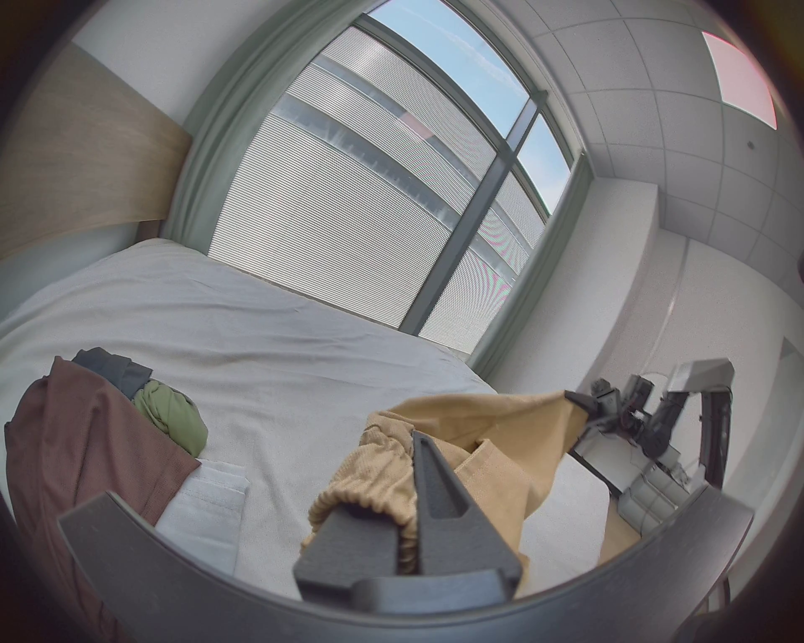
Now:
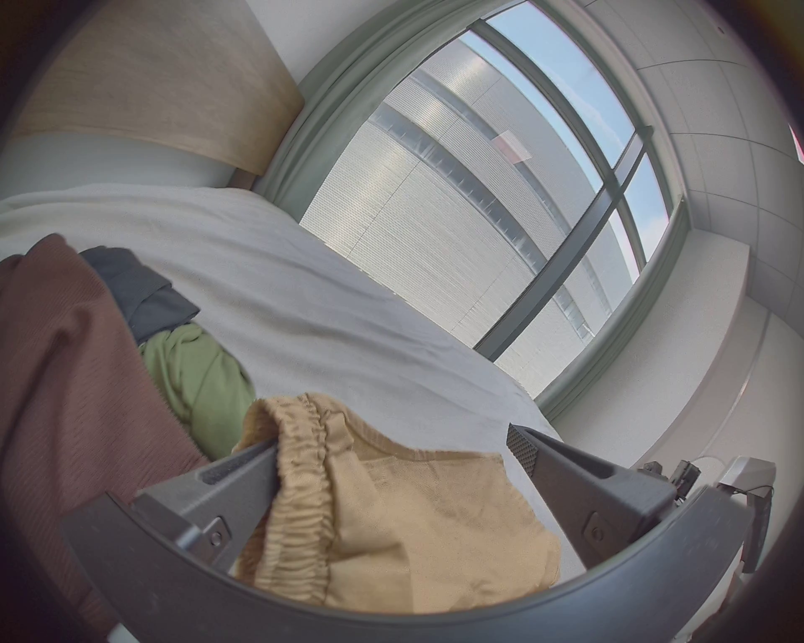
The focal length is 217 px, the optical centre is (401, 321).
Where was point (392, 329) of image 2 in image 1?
[302, 336]
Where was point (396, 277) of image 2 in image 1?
[309, 282]
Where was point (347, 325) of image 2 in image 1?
[257, 346]
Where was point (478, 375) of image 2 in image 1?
[394, 352]
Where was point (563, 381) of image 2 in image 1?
[489, 337]
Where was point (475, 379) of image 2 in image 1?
[389, 358]
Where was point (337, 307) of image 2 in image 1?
[248, 333]
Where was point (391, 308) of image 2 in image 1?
[303, 315]
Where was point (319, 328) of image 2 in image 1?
[234, 355]
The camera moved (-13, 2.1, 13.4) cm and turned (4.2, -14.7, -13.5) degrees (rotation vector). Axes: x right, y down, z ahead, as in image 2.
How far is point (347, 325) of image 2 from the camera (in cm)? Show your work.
Same point in image 1: (257, 346)
Lens distortion: too large to triangulate
Estimated depth: about 42.8 cm
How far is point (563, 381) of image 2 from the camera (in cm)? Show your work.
Same point in image 1: (489, 337)
Lens distortion: too large to triangulate
Estimated depth: about 142.9 cm
